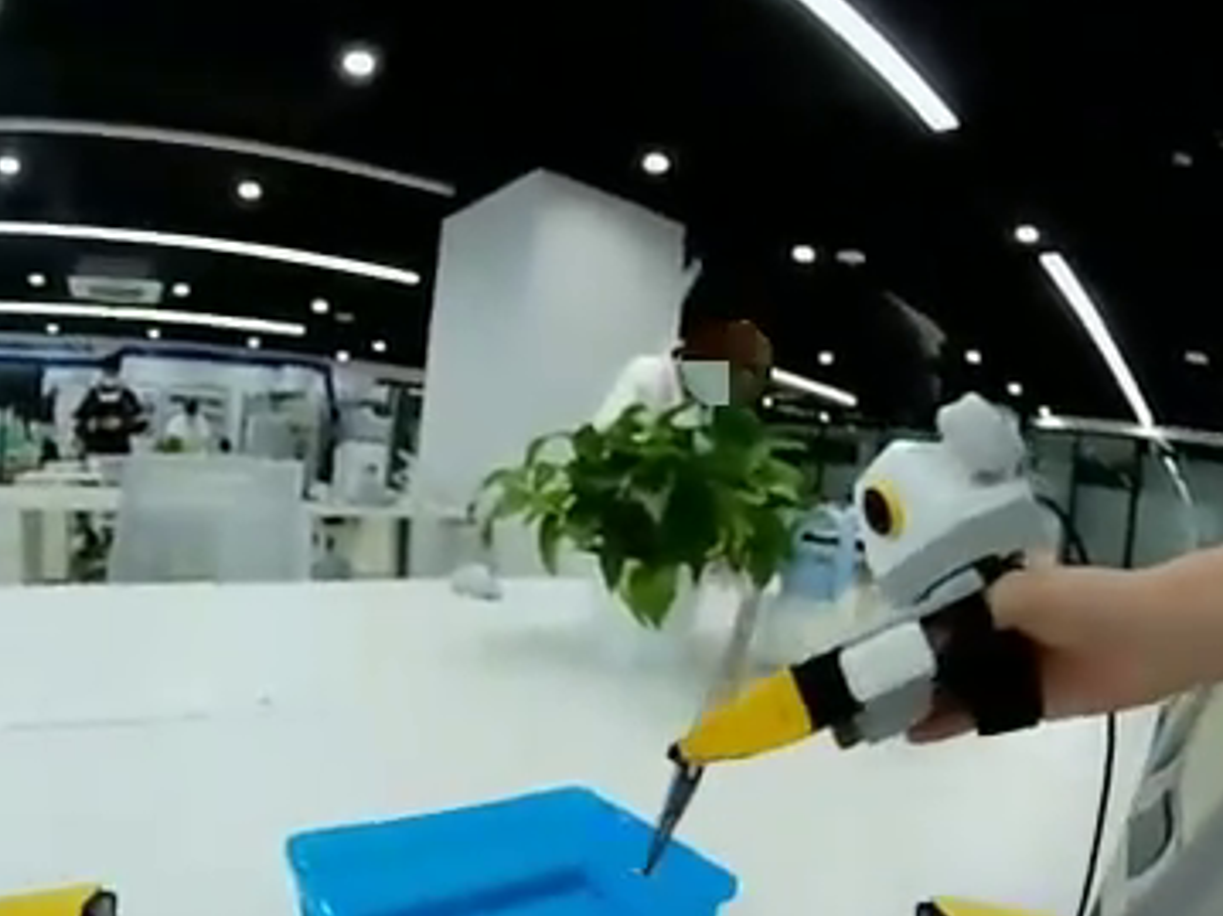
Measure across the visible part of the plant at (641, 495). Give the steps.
Physical span ≈ 20.9 cm
Edge pixels: (612, 423), (679, 590)
Apparent span = sqrt((679 - 612)^2 + (590 - 423)^2) = 180 px
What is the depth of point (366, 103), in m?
2.73
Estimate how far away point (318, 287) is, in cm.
476.4
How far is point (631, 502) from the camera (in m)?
0.79
